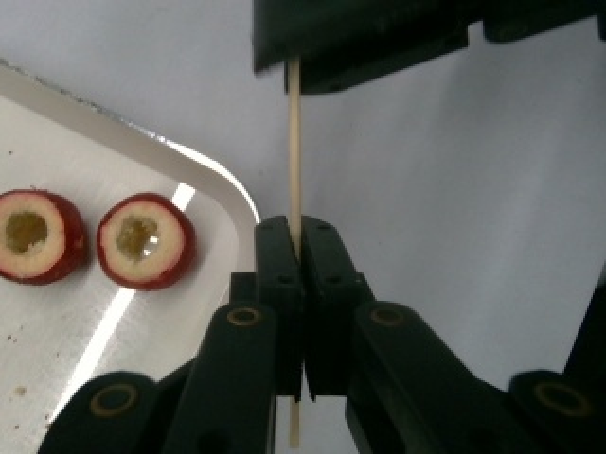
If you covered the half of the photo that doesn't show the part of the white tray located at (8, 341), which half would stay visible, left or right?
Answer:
left
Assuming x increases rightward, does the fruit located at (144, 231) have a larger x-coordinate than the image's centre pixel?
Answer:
no
